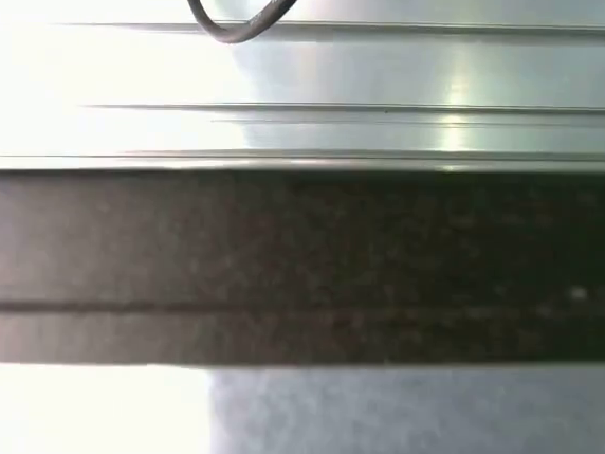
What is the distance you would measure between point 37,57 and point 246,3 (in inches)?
4.37

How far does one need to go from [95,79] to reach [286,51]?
3.92 inches

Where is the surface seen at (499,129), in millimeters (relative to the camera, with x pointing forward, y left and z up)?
(220, -104, 51)

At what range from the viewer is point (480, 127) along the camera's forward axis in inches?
8.67

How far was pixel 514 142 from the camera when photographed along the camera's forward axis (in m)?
0.221

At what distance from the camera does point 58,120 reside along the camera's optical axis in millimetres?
215

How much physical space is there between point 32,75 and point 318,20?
0.492ft

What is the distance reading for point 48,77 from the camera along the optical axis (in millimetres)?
212

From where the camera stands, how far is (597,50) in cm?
21.7

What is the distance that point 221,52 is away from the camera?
0.213 meters

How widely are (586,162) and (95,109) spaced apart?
0.848ft

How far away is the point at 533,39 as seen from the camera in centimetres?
21.7

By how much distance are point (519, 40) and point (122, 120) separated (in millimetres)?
211

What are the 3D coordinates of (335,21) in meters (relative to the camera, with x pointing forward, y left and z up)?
(0.211, -0.017, 0.104)

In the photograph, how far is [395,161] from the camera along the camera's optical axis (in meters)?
0.221

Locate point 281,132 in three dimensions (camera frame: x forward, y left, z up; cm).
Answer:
(21.8, 1.1, 4.9)

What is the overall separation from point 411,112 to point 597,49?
10.2cm

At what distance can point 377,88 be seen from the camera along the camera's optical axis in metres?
0.217
